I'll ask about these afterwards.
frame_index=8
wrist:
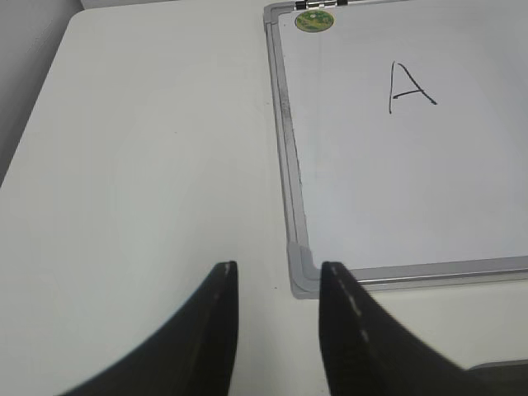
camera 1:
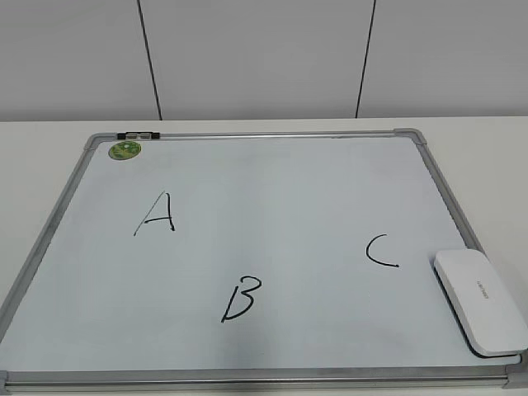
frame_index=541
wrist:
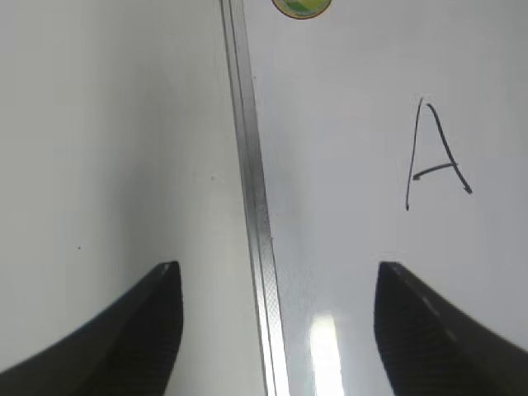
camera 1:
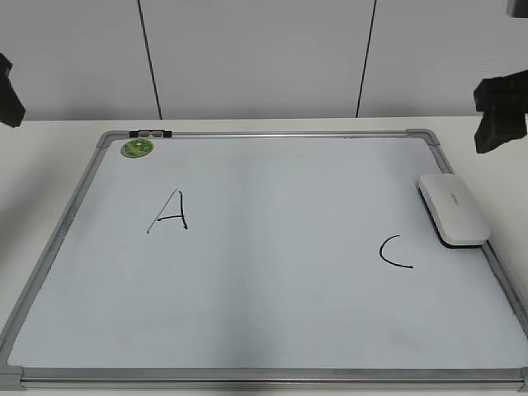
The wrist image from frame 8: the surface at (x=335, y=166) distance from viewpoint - 465 mm
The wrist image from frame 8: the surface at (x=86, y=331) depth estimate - 367 mm
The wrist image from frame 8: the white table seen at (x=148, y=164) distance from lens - 485 mm
